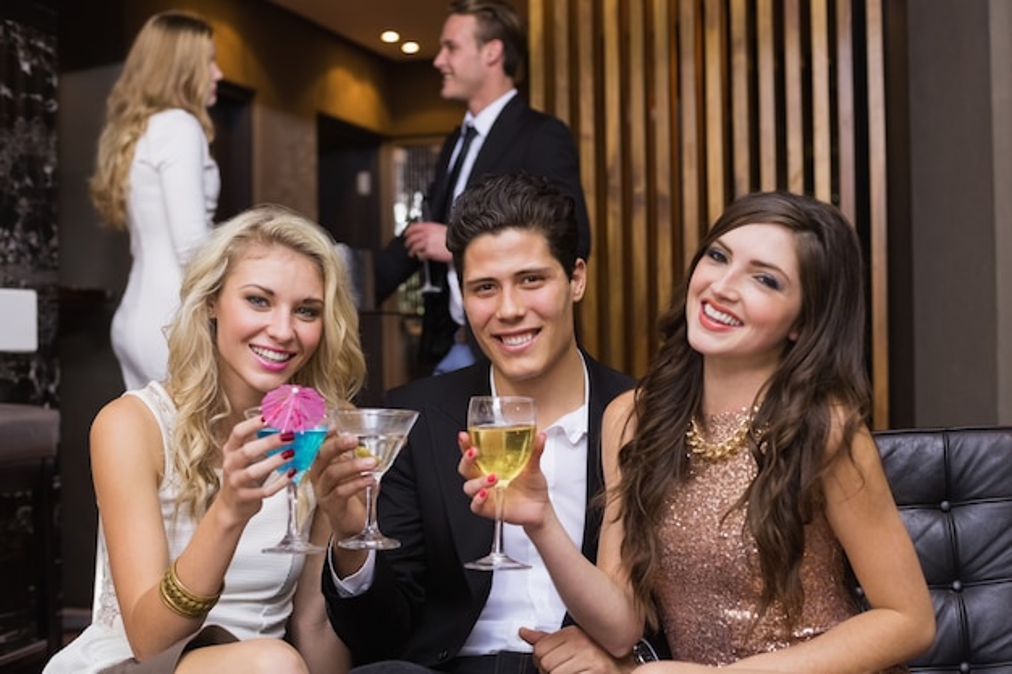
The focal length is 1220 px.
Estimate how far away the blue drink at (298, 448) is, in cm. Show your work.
Endpoints: (257, 436), (326, 436)
True size: about 10.4 cm
Size in pixels = 326 - 257 = 69 px
Distance from the camera = focal length * true size / size in pixels = 1220 * 10.4 / 69 = 183.9 cm
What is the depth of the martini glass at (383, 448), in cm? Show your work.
Endpoints: (376, 408), (376, 551)
True size: about 22.8 cm
Size in pixels = 551 - 408 = 143 px
Distance from the camera = focal length * true size / size in pixels = 1220 * 22.8 / 143 = 194.5 cm
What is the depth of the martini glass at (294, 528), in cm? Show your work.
Endpoints: (300, 430), (299, 555)
True size: about 19.1 cm
Size in pixels = sqrt((300 - 299)^2 + (555 - 430)^2) = 125 px
Distance from the camera = focal length * true size / size in pixels = 1220 * 19.1 / 125 = 186.4 cm
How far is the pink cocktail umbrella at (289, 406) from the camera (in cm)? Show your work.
Endpoints: (259, 408), (327, 408)
True size: about 10.1 cm
Size in pixels = 327 - 259 = 68 px
Distance from the camera = focal length * true size / size in pixels = 1220 * 10.1 / 68 = 181.2 cm
